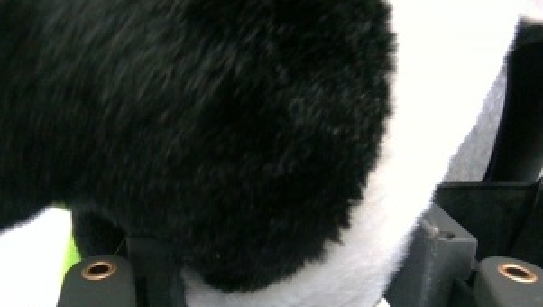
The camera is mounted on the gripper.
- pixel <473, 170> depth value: 1051 mm
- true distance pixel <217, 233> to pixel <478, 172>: 1112 mm
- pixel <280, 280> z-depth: 89 mm
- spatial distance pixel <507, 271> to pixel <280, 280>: 45 mm
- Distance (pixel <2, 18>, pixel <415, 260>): 88 mm
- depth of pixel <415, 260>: 82 mm
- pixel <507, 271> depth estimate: 72 mm
